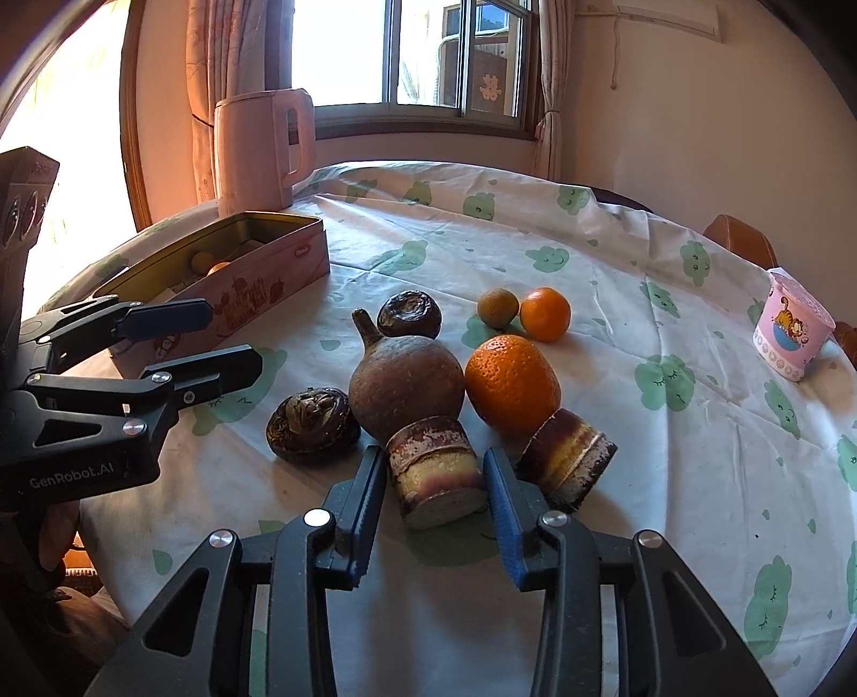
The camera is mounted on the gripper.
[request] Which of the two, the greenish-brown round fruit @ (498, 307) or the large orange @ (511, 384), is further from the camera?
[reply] The greenish-brown round fruit, by depth.
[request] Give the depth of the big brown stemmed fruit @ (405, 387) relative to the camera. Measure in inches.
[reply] About 4.6in from the camera.
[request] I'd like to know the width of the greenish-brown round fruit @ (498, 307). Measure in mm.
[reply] Close to 27mm.
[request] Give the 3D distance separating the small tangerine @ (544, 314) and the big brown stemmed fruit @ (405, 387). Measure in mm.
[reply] I get 115mm.
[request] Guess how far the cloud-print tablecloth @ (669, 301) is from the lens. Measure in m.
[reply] I'd say 0.268m.
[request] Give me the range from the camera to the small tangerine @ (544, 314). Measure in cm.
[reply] Close to 19.2cm.
